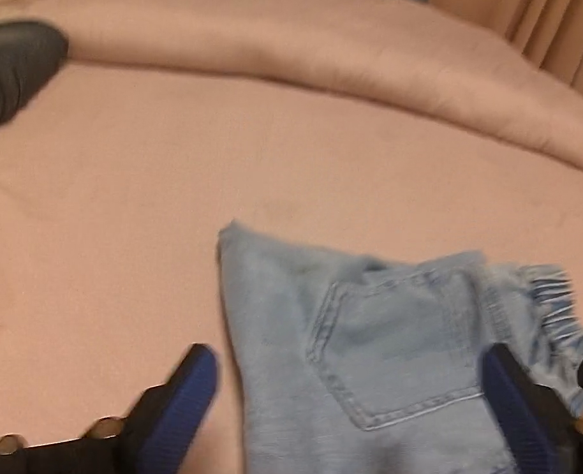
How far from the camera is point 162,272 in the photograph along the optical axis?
293 millimetres

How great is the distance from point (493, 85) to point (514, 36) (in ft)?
2.743

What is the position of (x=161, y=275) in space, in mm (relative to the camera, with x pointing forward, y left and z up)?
(291, 100, -29)

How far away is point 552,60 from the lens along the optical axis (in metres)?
1.256

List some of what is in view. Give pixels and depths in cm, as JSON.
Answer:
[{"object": "folded pink duvet", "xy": [355, 41], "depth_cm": 61.6}, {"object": "light blue denim pants", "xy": [374, 379], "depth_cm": 23.7}, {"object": "pink bed", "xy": [100, 200], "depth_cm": 33.7}]

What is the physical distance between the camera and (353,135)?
519 millimetres

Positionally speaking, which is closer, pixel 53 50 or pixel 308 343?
pixel 308 343

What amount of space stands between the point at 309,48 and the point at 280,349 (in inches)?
20.25

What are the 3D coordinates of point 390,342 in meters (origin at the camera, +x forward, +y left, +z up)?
(0.255, -0.066, -0.072)

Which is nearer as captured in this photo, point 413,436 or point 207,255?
point 413,436

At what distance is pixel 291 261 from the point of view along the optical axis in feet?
0.936

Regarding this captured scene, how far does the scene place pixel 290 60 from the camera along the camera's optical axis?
59.3cm

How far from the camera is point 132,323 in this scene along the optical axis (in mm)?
256

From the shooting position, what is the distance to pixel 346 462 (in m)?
0.197

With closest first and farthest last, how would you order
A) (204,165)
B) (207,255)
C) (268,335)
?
(268,335), (207,255), (204,165)

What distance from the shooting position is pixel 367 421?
0.711 feet

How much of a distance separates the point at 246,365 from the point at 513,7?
4.963ft

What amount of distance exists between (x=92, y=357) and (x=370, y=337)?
0.189m
